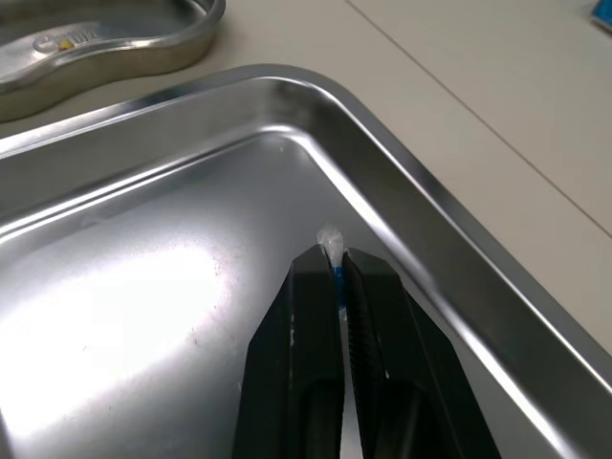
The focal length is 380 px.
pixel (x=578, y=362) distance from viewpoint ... 13.4 centimeters
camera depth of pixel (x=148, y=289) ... 14.6 centimeters
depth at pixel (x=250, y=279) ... 15.4 centimeters
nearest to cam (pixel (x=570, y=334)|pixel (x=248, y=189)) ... pixel (x=570, y=334)
